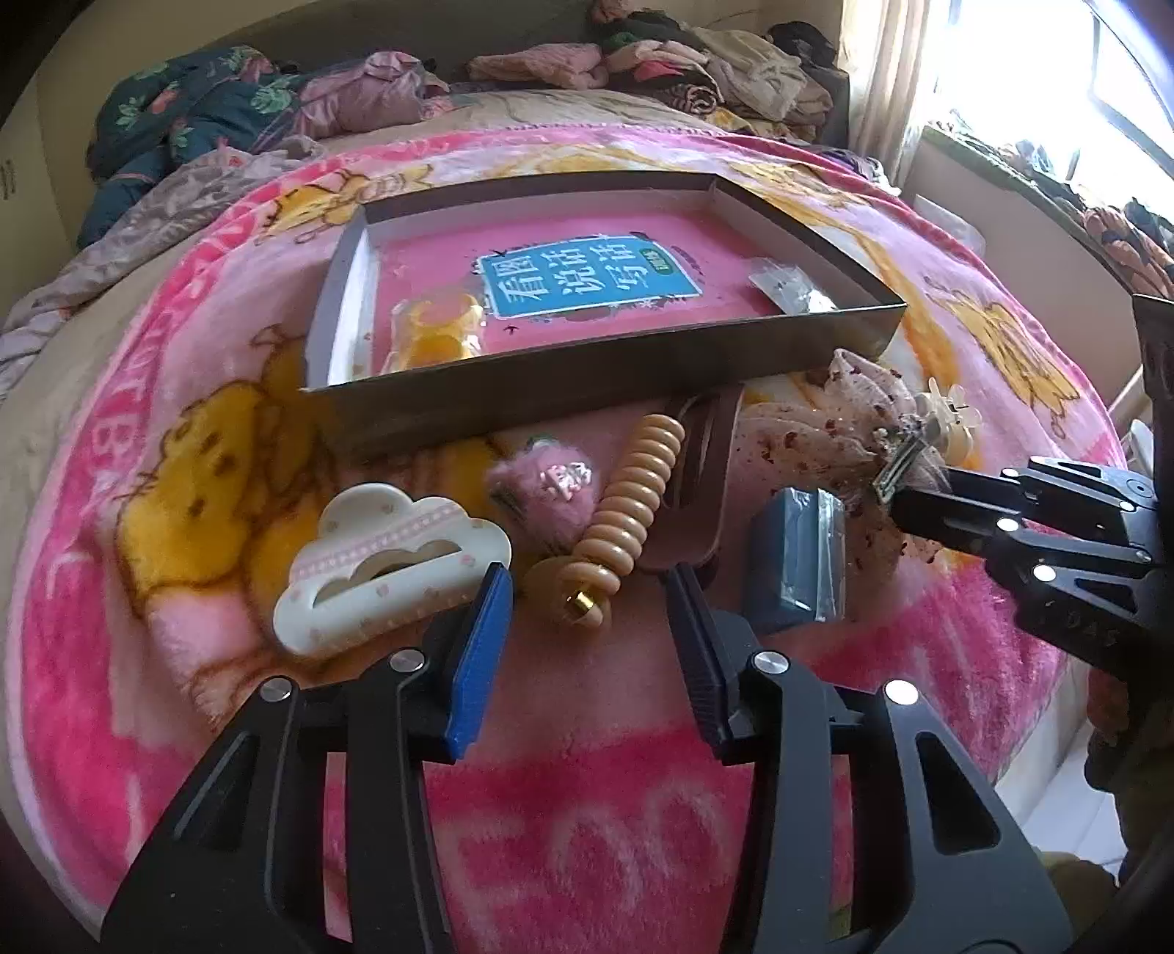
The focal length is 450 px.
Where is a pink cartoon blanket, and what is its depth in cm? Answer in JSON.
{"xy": [588, 826], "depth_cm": 10.1}
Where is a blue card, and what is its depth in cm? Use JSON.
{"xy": [605, 269], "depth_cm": 25.6}
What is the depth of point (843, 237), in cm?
36.1
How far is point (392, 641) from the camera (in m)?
0.125
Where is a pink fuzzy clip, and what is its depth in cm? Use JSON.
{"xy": [548, 488], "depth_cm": 13.1}
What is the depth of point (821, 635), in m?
0.138
